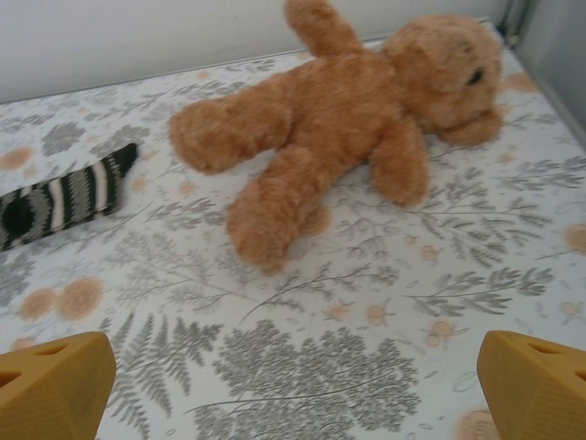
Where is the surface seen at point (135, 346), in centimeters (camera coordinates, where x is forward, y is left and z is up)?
(28.5, 12.6, -10.1)

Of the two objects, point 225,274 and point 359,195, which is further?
point 359,195

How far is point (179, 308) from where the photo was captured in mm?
299

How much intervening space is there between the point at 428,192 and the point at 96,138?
396 mm

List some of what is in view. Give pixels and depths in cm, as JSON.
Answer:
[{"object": "teddy bear", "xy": [339, 110], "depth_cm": 30.8}, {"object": "striped sock", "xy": [64, 197], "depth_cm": 37.3}]

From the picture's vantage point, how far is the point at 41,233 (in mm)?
352

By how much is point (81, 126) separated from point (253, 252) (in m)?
0.35

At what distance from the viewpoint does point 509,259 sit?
28.2 cm

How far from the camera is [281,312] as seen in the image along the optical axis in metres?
0.28

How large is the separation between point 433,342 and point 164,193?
0.29m

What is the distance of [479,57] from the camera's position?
0.30 meters

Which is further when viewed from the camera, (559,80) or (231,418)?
(559,80)

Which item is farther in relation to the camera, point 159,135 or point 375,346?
point 159,135

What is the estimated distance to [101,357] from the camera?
8.9cm

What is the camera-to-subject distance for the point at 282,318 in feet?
0.92

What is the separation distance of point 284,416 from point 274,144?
211 mm

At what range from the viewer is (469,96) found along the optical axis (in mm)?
323

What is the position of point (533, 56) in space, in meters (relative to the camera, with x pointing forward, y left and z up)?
(0.488, -0.327, 0.222)
